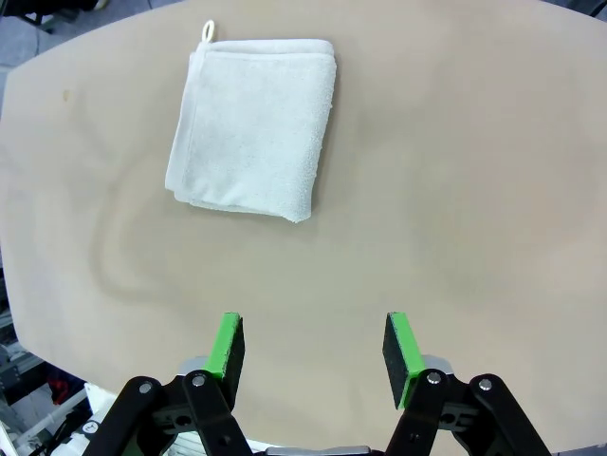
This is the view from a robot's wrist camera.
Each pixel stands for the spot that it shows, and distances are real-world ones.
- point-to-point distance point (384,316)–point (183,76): 368 millimeters
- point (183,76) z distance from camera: 372 millimeters
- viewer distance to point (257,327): 403 millimeters
